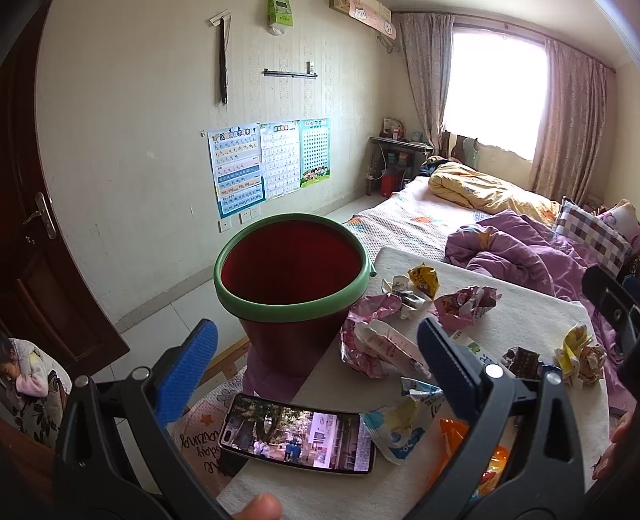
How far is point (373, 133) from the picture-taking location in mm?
2538

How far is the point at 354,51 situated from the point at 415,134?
1.215 metres

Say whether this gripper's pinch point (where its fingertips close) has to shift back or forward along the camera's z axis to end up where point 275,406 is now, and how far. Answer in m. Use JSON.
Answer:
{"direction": "forward", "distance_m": 0.094}

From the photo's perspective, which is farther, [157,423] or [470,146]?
[470,146]

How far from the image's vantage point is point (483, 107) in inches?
72.88

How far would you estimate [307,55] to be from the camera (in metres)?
1.409

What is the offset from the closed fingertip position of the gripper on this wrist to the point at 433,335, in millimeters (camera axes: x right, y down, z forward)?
(47, 0, -41)

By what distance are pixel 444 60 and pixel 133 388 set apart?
10.029 ft

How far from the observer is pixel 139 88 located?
72.7 centimetres

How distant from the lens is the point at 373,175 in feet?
9.009

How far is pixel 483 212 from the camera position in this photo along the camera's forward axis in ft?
4.791

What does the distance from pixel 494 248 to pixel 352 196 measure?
75.05 inches

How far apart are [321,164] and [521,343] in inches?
79.14

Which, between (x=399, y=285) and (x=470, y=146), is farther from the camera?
(x=470, y=146)

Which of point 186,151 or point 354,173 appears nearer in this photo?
point 186,151

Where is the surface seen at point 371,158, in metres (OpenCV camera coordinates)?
(0.606, -1.078, 2.681)

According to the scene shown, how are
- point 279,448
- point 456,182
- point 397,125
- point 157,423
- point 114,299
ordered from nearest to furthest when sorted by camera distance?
point 157,423, point 279,448, point 114,299, point 456,182, point 397,125

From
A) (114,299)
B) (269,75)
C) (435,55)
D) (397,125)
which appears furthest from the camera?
(397,125)

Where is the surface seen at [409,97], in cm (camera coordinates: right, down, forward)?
(104.6, -178.1, 231.6)

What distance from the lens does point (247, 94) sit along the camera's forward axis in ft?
4.025

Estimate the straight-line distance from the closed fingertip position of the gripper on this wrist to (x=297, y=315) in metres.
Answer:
0.164

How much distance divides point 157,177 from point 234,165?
0.501 metres

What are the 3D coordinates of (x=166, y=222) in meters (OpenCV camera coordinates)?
(-0.829, -0.154, 1.149)

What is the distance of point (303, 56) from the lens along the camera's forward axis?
1.386 m

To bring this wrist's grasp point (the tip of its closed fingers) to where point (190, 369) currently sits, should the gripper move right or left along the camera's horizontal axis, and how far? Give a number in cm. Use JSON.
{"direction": "left", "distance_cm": 4.8}

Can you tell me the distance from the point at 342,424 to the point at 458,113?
9.609ft

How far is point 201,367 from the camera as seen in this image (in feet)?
0.276
